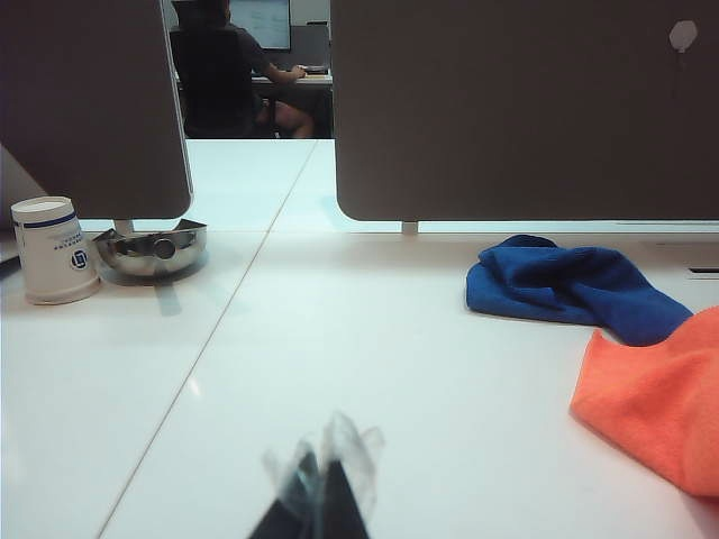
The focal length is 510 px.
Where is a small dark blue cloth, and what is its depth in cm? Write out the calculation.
Location: (525, 277)
Edge pixels: (573, 323), (590, 247)
Span in the image = √((590 − 573)² + (323 − 247)²) = 78 px
Real span ≈ 7.9 cm
Depth = focal length × real span ÷ span in the image = 510 × 7.9 ÷ 78 = 51.7 cm
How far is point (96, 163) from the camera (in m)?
0.656
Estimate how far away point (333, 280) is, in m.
0.579
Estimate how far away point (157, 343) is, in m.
0.461
